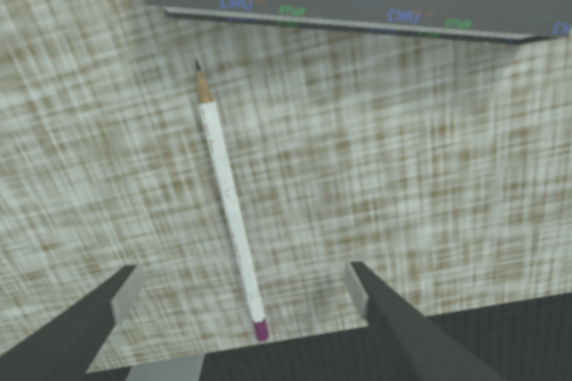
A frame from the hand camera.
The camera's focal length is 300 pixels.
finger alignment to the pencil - left by 0.006 metres; up by 0.032 metres
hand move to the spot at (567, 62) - right by 0.129 metres; up by 0.090 metres; forward by 0.008 metres
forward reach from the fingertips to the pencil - 0.006 metres
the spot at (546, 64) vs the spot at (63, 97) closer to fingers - the spot at (63, 97)
